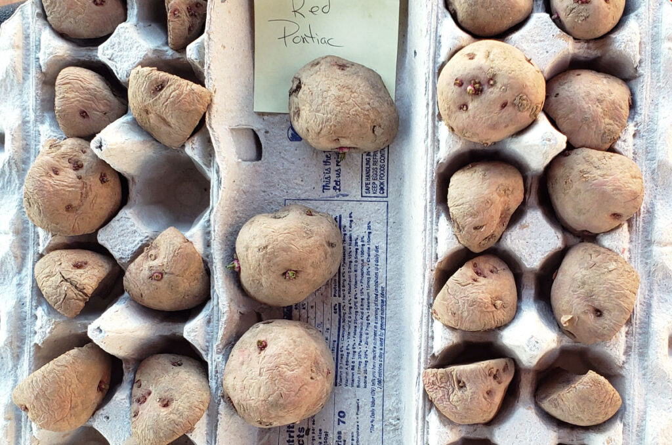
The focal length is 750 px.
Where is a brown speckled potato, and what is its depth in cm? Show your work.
Location: (279, 373)
Edges: (234, 406), (323, 339)
Apparent span = sqrt((323 - 234)**2 + (406 - 339)**2) = 111 px
True span ~ 5.5 cm
Distance from the camera = focal length * true span / apparent span = 750 * 5.5 / 111 = 37.2 cm
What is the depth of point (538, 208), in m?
0.374
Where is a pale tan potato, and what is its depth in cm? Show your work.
Location: (341, 107)
Edges: (291, 83), (395, 132)
Apparent span = sqrt((395 - 291)**2 + (132 - 83)**2) = 115 px
True span ~ 6.0 cm
Distance from the camera = focal length * true span / apparent span = 750 * 6.0 / 115 = 39.1 cm
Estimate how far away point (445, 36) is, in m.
0.377
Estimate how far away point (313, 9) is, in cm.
42.5
